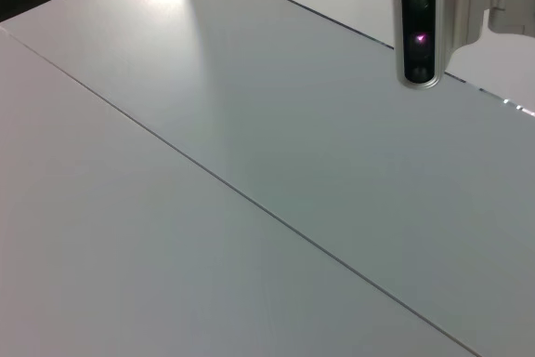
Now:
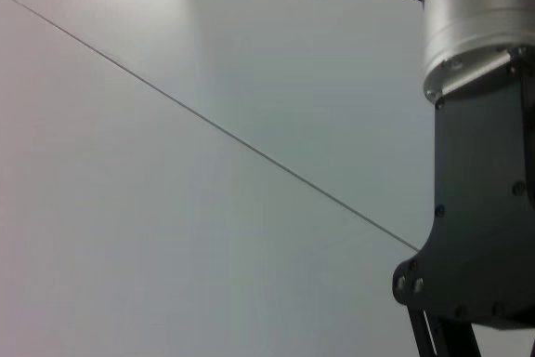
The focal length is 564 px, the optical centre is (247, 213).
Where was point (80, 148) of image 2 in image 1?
[91, 200]
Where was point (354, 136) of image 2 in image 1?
[370, 199]
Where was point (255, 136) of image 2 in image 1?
[269, 195]
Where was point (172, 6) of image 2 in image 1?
[191, 64]
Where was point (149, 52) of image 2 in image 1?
[166, 107]
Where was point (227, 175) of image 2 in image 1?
[239, 233]
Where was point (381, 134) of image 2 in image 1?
[398, 198]
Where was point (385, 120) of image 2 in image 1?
[403, 184]
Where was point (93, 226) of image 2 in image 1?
[98, 281]
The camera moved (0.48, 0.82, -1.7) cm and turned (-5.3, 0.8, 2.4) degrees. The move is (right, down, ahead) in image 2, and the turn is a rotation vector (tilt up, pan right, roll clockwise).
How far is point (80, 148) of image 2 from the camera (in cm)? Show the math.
Match in image 1: (91, 200)
Lens distortion: small
Corrected for the turn = (91, 200) rotated by (5.3, -0.8, -2.4) degrees = (80, 154)
Shift in y = 154 - 148 = 6 px, too small to triangulate
Depth by eye: about 63.5 cm
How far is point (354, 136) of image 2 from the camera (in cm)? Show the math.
Match in image 1: (370, 199)
Lens distortion: small
Corrected for the turn = (370, 199) rotated by (5.3, -0.8, -2.4) degrees = (361, 142)
Shift in x = 361 - 354 = 7 px, too small to triangulate
Depth by eye: about 64.7 cm
